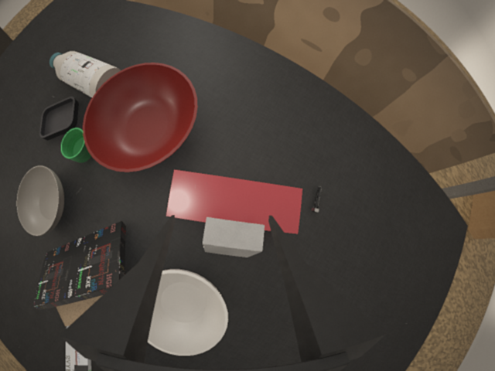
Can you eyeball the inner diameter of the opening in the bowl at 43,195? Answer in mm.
95 millimetres.

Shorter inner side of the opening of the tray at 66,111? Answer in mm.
52 millimetres.

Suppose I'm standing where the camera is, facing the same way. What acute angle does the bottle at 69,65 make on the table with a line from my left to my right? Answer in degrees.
30°.

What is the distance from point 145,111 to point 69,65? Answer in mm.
151 millimetres.

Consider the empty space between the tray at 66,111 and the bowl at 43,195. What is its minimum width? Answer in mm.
57 millimetres.

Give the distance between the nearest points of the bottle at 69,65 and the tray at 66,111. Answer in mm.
15 millimetres.

